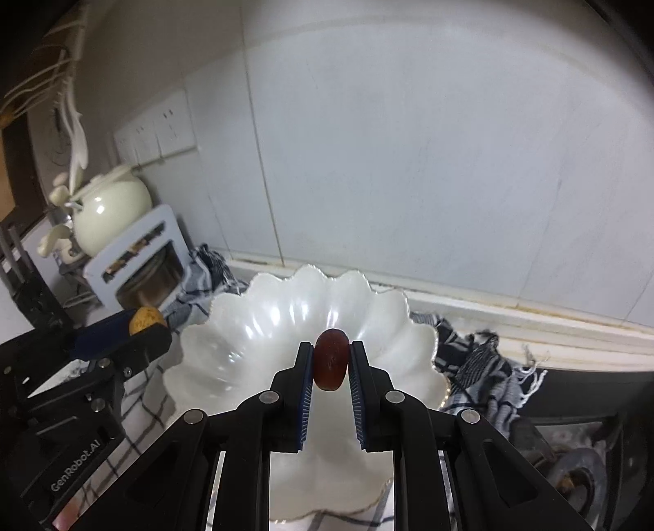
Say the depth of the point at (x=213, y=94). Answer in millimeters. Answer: About 221 millimeters.
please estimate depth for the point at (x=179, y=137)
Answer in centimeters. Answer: I'd estimate 27.3 centimeters.
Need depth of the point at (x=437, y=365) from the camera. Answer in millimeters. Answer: Close to 258 millimeters.
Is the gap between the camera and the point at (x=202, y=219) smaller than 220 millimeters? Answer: No
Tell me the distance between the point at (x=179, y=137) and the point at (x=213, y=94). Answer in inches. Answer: Roughly 3.7 inches.
